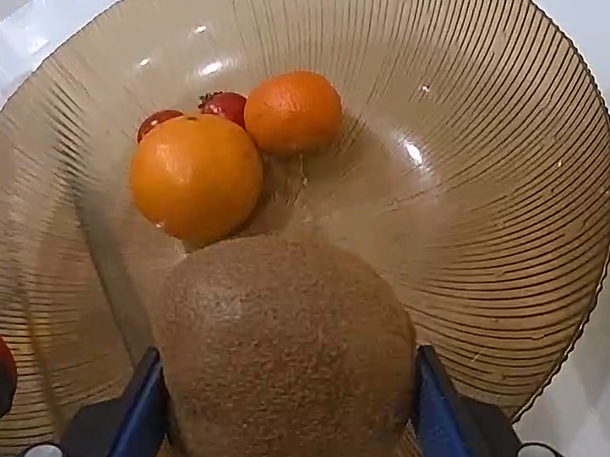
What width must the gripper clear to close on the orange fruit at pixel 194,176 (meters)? roughly 0.06 m
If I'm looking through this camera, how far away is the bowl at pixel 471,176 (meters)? Approximately 0.21 m.
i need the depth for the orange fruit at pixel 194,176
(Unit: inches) 8 in from the camera.
